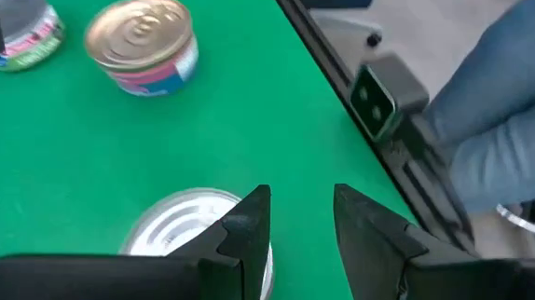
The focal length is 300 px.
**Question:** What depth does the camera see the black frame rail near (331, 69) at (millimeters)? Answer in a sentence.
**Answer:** The camera depth at the black frame rail near (331, 69) is 265 millimeters.

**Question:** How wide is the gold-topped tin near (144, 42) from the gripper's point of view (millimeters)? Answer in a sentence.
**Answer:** In reality, the gold-topped tin near (144, 42) is 83 millimeters wide.

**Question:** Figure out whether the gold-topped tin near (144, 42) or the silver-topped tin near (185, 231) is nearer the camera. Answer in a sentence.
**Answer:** Depth-wise, of the silver-topped tin near (185, 231) and the gold-topped tin near (144, 42), the nearer is the silver-topped tin.

